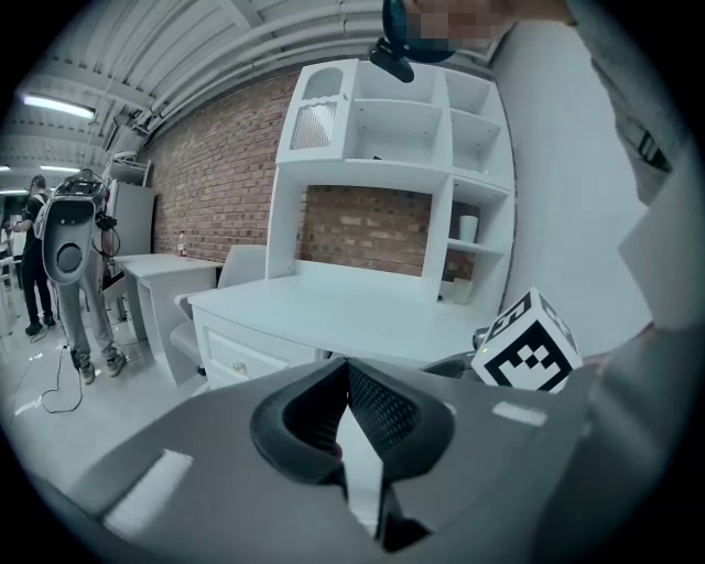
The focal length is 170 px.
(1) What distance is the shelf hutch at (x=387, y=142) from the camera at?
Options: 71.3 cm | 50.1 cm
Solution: 71.3 cm
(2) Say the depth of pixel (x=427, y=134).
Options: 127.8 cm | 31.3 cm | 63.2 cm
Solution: 63.2 cm
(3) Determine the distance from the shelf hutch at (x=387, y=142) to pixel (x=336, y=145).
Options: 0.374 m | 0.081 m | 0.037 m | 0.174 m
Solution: 0.374 m
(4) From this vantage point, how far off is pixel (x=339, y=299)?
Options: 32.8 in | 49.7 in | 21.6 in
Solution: 21.6 in
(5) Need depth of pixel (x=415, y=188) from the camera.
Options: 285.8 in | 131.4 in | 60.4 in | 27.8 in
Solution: 27.8 in
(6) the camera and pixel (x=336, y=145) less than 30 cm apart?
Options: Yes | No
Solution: No
